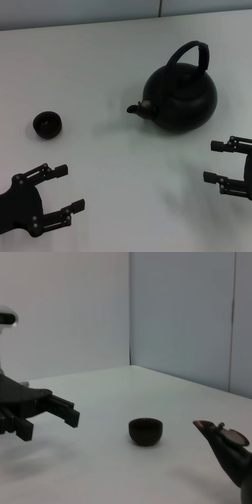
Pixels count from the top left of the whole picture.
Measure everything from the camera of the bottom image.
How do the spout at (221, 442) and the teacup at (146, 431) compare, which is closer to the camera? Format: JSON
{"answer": "spout"}

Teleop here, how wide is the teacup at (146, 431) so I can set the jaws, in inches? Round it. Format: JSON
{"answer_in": 2}

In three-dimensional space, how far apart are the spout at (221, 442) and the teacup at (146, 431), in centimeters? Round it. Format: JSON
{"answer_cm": 16}

